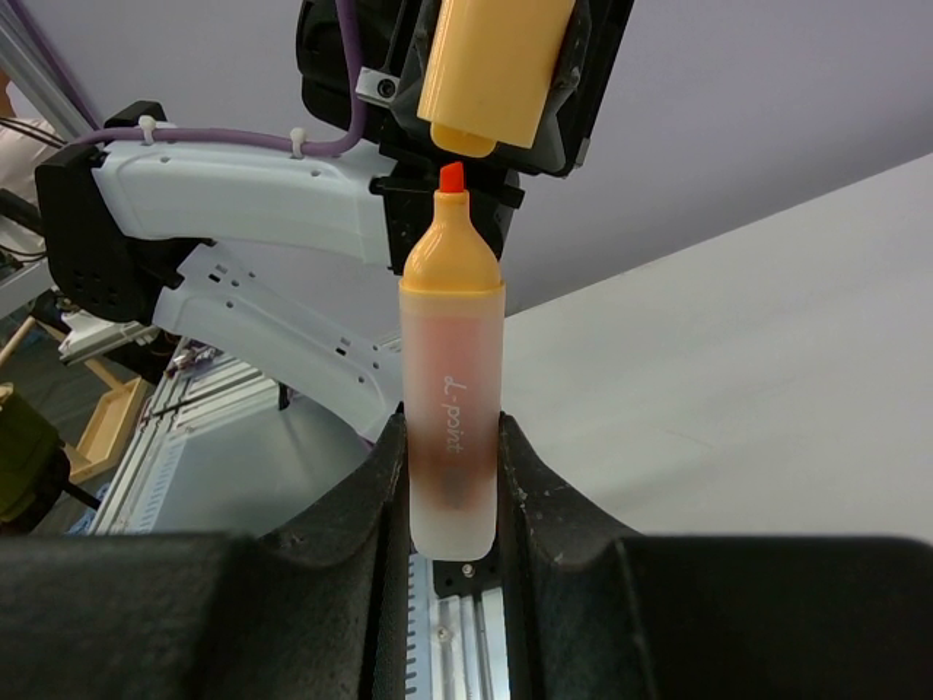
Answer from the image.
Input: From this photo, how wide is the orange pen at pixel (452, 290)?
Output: The orange pen at pixel (452, 290) is roughly 2.2 cm across.
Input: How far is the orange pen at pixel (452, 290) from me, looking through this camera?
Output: Along the camera's viewing axis, the orange pen at pixel (452, 290) is 12.0 cm out.
